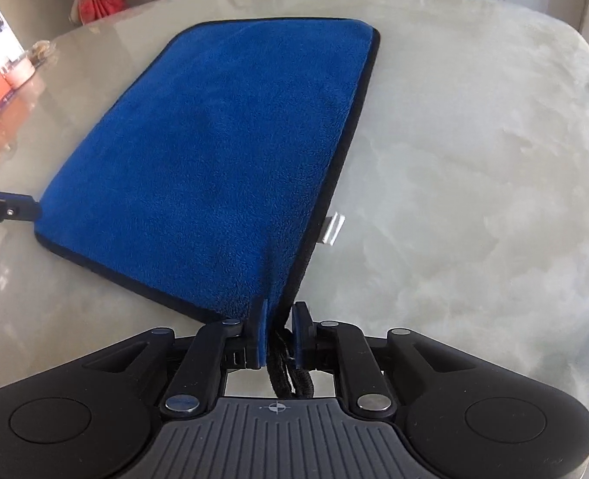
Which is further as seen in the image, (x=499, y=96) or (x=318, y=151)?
(x=499, y=96)

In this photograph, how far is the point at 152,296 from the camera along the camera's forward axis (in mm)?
184

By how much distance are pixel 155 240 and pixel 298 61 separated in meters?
0.20

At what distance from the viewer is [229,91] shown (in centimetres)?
26.2

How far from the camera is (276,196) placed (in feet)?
0.65

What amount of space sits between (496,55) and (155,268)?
398 mm

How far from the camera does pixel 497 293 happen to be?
158 mm

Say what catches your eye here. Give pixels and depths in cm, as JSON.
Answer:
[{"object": "white tag", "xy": [334, 229], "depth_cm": 19.4}]

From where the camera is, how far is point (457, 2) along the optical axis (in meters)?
0.35

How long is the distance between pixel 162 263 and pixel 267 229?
0.227ft

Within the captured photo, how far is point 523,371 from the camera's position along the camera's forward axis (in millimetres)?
134

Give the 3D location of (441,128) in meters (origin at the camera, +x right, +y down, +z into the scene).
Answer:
(0.115, -0.086, 0.224)

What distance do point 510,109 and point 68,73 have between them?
0.68 metres

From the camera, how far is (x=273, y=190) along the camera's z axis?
20.2 cm

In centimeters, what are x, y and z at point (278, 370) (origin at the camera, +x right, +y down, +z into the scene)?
(-0.6, 5.5, 12.9)

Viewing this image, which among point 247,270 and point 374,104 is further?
point 374,104

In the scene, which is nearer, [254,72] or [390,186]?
[390,186]

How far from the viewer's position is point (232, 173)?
214 millimetres
